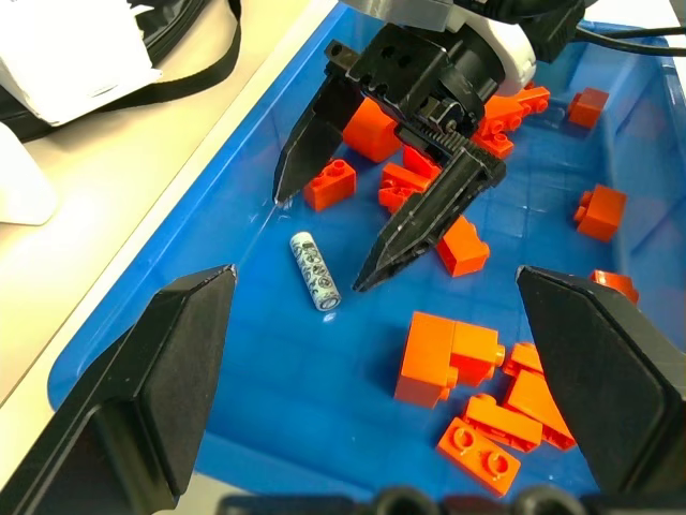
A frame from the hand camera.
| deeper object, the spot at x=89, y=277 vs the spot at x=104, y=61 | spot at x=104, y=61 |
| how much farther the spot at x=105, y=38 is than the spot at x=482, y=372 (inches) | 3.8 |
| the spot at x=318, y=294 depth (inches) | 8.1 |
